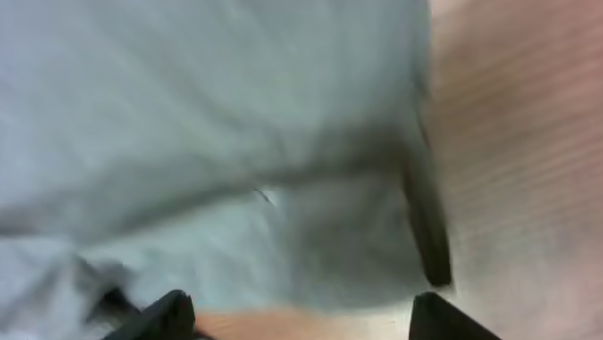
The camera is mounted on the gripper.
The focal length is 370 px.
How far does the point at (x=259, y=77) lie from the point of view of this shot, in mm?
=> About 168 mm
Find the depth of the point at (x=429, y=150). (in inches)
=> About 6.2 in
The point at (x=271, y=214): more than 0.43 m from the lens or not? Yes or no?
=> No
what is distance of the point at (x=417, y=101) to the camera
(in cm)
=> About 15.4 cm
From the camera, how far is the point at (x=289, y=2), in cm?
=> About 15.5 cm
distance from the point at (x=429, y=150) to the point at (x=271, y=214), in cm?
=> About 8.3 cm
